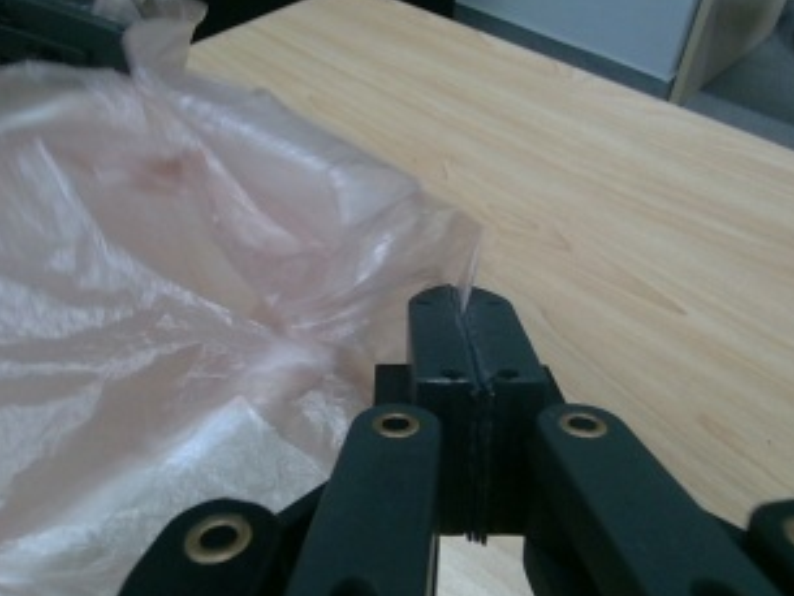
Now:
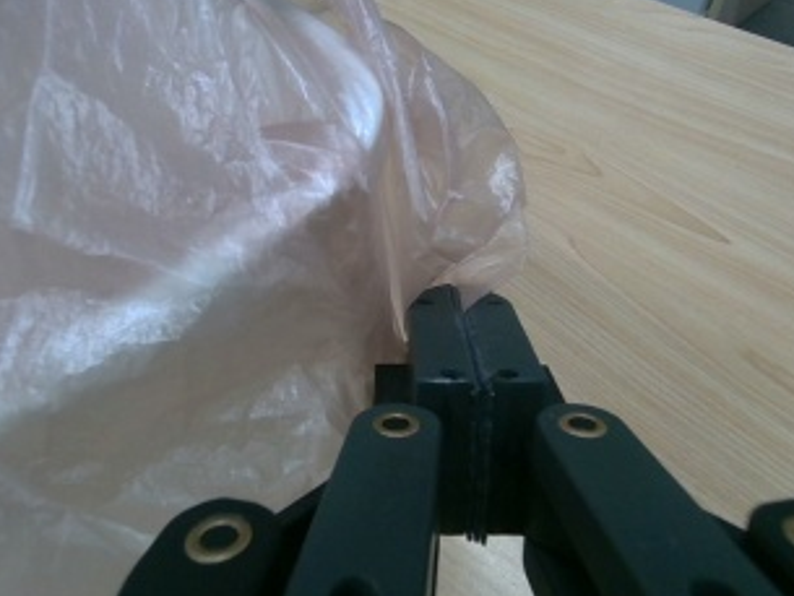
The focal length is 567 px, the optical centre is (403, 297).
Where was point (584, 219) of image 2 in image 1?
[555, 292]
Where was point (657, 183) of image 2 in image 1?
[621, 257]
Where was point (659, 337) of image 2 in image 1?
[623, 402]
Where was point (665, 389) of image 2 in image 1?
hidden
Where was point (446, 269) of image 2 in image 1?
hidden
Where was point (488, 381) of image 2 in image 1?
on the gripper
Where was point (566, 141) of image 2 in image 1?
[539, 218]
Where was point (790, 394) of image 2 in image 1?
[738, 456]
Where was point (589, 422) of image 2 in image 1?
on the gripper
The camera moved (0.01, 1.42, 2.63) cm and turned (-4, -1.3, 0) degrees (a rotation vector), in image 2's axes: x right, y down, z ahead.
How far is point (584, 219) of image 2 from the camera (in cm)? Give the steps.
Same point in image 1: (555, 292)
Lens distortion: small
Without the rotation = (555, 292) rotated by (4, 1.3, 0) degrees = (569, 252)
Shift in y = 252 - 219 = 33 px
Pixels from centre = 252 - 297 = -45 px
Depth = (focal length * move down - pixels from centre * move ahead) / shift = (567 * 1.42 - (-45) * 2.63) / 33 = (805.14 - (-118.35)) / 33 = 923.49 / 33 = 28.0 cm
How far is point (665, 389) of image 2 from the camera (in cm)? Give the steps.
Same point in image 1: hidden, so can't triangulate
Estimated depth ≈ 22.5 cm
